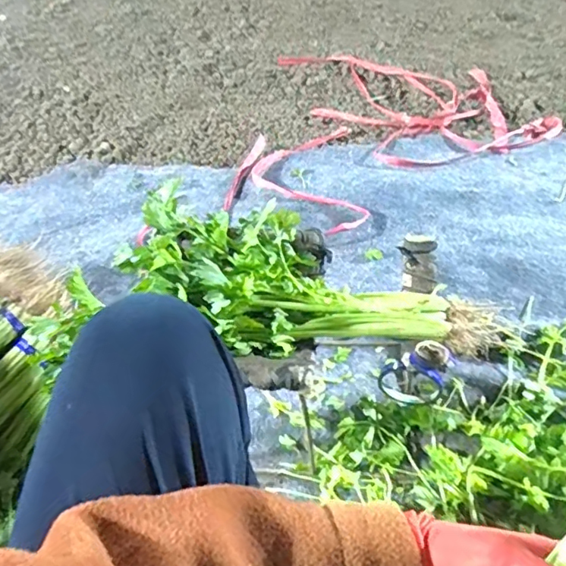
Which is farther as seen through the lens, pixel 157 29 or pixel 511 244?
pixel 157 29

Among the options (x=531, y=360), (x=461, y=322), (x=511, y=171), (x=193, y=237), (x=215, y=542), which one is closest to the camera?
(x=215, y=542)

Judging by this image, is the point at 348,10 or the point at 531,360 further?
the point at 348,10

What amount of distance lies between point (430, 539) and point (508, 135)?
1.15m

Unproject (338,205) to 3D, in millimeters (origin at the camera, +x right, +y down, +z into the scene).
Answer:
(116, -162, 1115)

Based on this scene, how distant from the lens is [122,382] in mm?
366

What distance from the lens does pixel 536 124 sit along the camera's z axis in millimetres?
1299

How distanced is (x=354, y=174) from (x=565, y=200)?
43.5 centimetres

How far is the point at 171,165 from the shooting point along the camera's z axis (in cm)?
129.2

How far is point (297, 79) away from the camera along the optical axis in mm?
1512

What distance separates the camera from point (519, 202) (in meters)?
1.09

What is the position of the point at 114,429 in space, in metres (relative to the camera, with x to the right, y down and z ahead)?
(-0.114, 0.100, 0.364)

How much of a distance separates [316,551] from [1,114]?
1663 millimetres

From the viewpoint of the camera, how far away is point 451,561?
31.2 cm

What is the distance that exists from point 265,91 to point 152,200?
2.989ft

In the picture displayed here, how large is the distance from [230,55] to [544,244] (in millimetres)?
1120

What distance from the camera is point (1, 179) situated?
1356 mm

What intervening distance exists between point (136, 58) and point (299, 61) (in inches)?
21.12

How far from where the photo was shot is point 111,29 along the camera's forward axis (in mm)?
1891

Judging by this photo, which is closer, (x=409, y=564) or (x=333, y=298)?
(x=409, y=564)

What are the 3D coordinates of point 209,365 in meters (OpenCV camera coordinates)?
(-0.053, 0.059, 0.386)

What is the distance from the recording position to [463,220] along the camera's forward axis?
3.500 feet

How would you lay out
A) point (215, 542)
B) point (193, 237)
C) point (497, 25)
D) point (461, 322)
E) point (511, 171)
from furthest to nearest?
point (497, 25) → point (511, 171) → point (193, 237) → point (461, 322) → point (215, 542)
